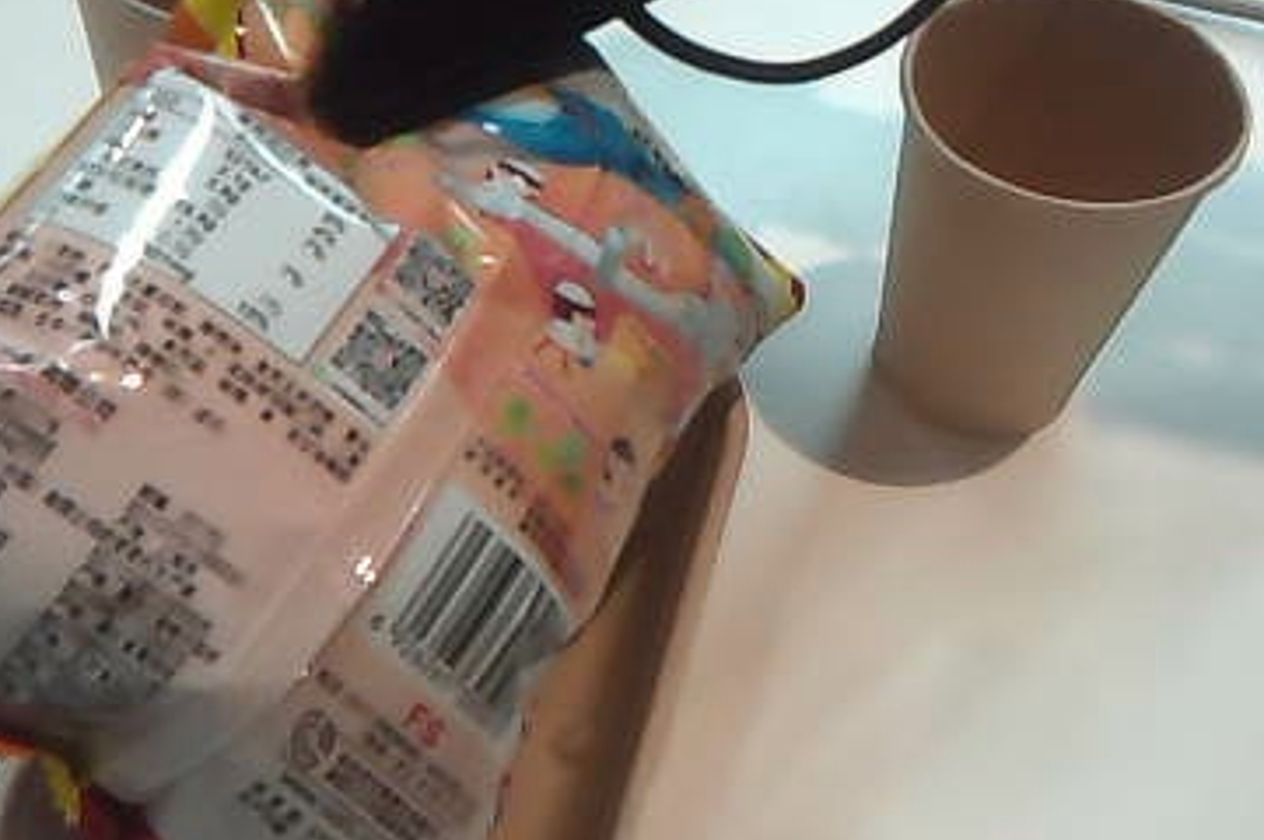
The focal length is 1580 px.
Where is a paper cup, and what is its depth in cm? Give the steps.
Location: (1076, 120)
Edge pixels: (879, 374), (1142, 6)
Size in the image = sqrt((1142 - 879)^2 + (374 - 6)^2) = 452 px
Physical size ≈ 10.5 cm
Depth = focal length * physical size / size in the image = 1580 * 10.5 / 452 = 36.7 cm
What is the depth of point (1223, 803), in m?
0.351
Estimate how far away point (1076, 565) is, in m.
0.386
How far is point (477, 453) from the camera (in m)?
0.230
